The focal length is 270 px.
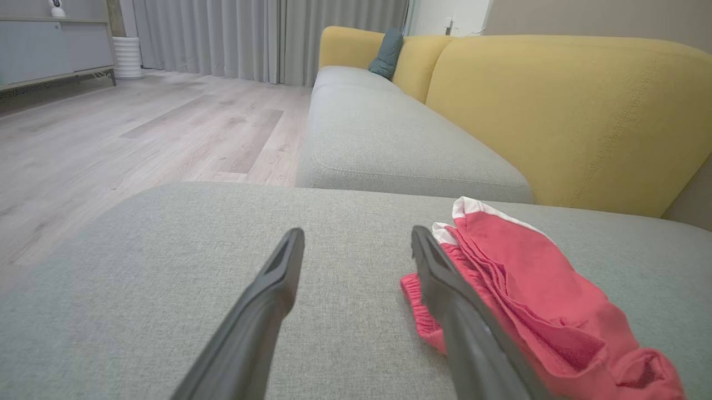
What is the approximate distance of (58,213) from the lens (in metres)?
0.815

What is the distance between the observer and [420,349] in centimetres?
19.5

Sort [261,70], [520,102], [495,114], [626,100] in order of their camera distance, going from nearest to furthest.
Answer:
[626,100]
[520,102]
[495,114]
[261,70]

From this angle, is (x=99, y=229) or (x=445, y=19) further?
(x=445, y=19)

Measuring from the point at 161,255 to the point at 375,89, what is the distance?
4.476 ft

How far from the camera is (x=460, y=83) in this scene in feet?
3.750

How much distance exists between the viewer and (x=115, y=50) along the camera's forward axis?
7.513 ft

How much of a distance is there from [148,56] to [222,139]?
2.691 meters

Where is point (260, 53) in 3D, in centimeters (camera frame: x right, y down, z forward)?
(-113.6, -189.1, 317.8)

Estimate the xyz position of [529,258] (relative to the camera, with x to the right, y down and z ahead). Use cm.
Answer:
(14.5, 3.9, 22.4)

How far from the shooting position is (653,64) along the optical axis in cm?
47.8

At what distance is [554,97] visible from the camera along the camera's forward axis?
2.157 ft

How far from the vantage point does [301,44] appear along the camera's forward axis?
320.4 cm

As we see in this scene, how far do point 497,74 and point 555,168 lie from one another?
44.2 cm

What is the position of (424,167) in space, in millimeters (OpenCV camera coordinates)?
(152, -99, 602)

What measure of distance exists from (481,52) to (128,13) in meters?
3.690

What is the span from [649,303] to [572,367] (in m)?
0.227

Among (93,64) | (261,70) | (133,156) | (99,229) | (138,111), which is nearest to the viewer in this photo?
(99,229)

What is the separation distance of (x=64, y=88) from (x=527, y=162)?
3126mm

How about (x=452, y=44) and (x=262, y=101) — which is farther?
(x=262, y=101)

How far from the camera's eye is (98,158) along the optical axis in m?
1.141

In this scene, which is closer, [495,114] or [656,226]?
[656,226]

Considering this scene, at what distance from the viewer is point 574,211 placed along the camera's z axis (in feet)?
1.490
